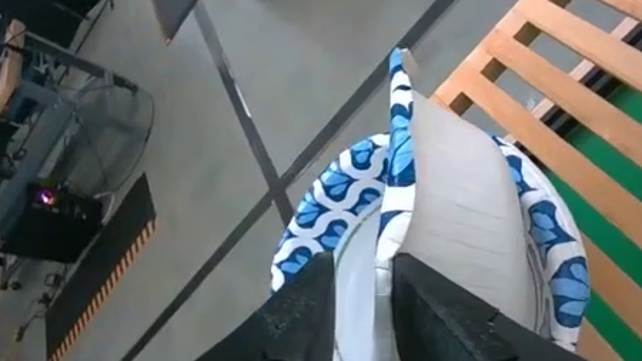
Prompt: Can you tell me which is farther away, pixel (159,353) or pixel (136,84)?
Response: pixel (136,84)

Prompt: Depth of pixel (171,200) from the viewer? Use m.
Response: 2.49 m

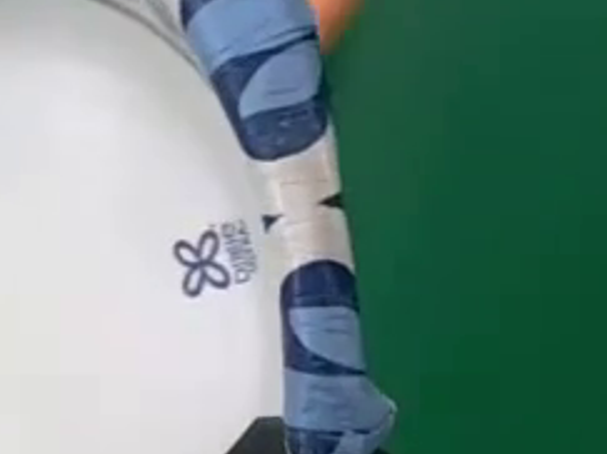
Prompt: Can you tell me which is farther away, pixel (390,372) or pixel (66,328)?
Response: pixel (390,372)

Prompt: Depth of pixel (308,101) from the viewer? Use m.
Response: 0.08 m

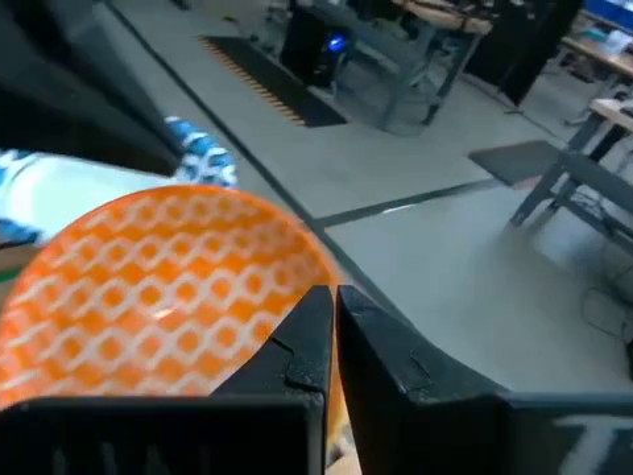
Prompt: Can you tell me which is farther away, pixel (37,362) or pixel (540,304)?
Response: pixel (540,304)

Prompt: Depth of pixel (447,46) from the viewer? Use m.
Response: 3.07 m

